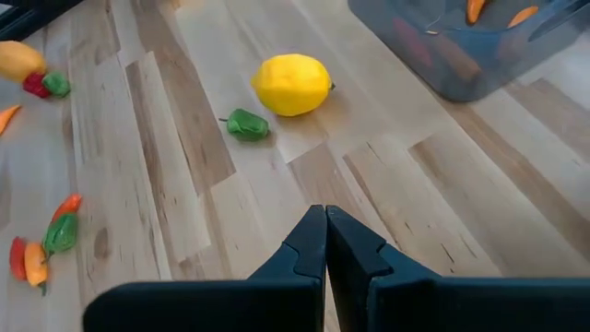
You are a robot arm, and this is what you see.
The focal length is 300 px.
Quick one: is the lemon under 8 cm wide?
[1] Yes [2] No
1
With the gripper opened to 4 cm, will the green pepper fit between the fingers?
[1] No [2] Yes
2
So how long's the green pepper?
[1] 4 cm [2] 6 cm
1
